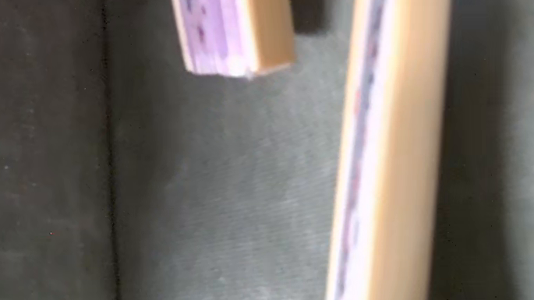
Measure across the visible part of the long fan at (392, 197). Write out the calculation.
Real span ≈ 1.4 cm
Edges: (336, 194), (435, 201)
Span in the image = √((435 - 336)² + (201 - 194)²) = 99 px
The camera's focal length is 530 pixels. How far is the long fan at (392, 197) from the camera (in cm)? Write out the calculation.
Distance = focal length × real span / span in the image = 530 × 1.4 / 99 = 7.5 cm
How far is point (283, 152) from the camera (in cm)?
11.1
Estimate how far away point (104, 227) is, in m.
0.149
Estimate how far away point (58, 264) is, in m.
0.135
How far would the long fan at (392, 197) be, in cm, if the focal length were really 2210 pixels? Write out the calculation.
Distance = focal length × real span / span in the image = 2210 × 1.4 / 99 = 31.3 cm
